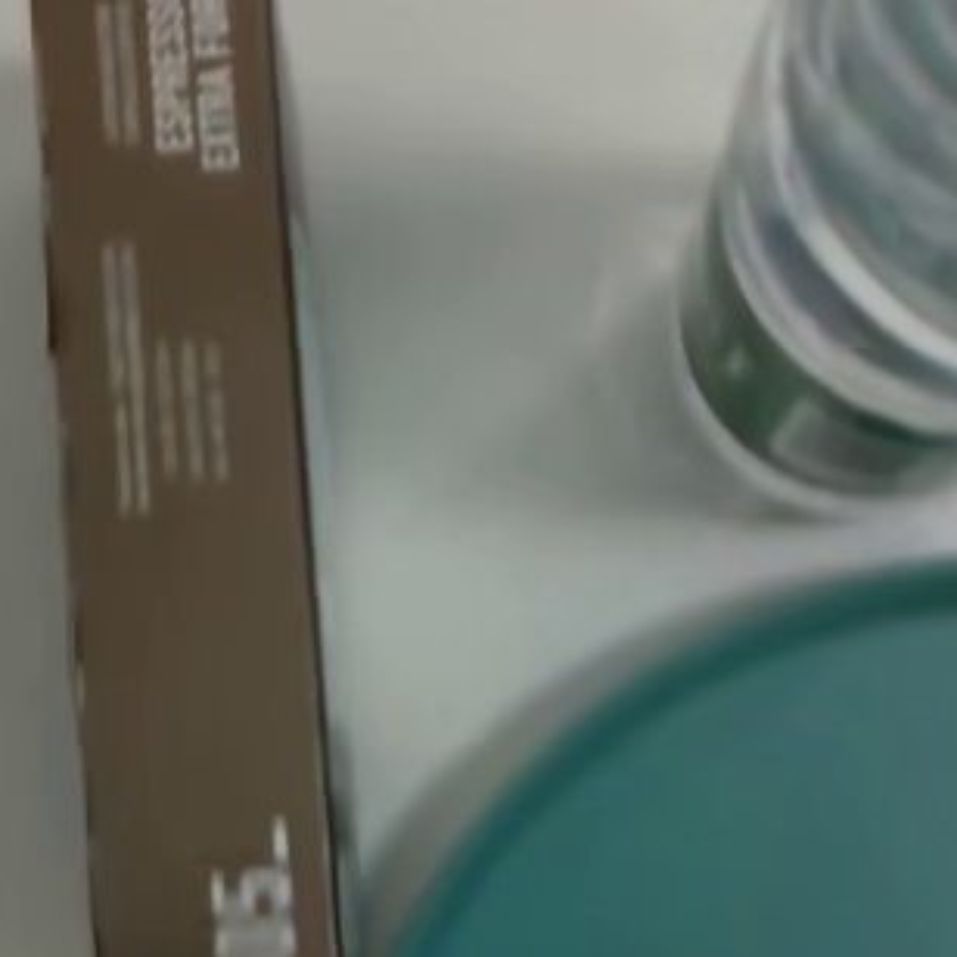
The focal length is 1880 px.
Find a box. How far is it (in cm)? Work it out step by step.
Position in the image: (197, 480)
Endpoints: (65, 494), (309, 476)
Size in pixels = sqrt((309 - 65)^2 + (494 - 476)^2) = 245 px
True size ≈ 3.3 cm
Depth = focal length * true size / size in pixels = 1880 * 3.3 / 245 = 25.3 cm
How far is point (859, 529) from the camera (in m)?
0.298
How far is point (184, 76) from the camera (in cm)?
25.2
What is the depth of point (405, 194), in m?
0.314
